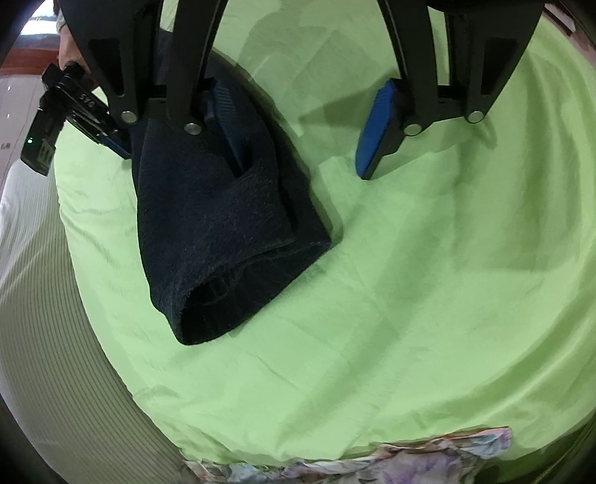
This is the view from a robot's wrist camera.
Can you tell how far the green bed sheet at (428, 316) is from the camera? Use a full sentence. Along the camera's viewing axis, the green bed sheet at (428, 316) is 127 millimetres out.
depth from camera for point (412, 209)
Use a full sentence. In this image, the depth of point (412, 209) is roughly 127 millimetres.
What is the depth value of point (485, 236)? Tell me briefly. Point (485, 236) is at a depth of 111 millimetres.
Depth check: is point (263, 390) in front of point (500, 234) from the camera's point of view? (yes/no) No
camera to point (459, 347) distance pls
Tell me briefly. Looking through the camera, point (459, 347) is about 120 millimetres away.
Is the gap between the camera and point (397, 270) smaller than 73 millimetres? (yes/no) No
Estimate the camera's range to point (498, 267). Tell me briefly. The image puts point (498, 267) at a depth of 108 millimetres.
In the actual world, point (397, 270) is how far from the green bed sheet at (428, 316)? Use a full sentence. The green bed sheet at (428, 316) lies at a distance from point (397, 270) of about 39 millimetres.
